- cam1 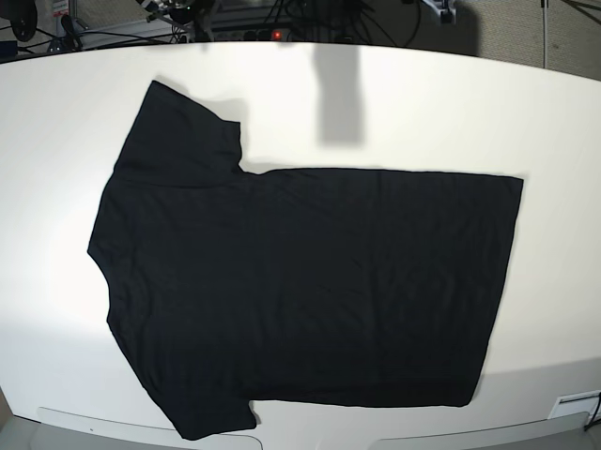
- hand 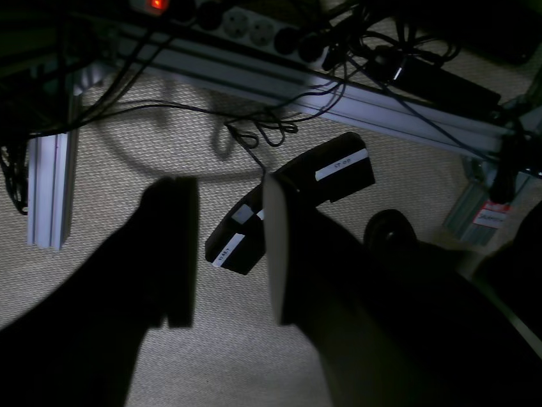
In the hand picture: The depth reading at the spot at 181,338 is 806 millimeters.
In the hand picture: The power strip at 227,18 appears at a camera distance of 527 millimeters.
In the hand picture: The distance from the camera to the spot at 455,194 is 778 millimeters.
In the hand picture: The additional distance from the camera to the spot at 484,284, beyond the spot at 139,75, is 343 millimeters.
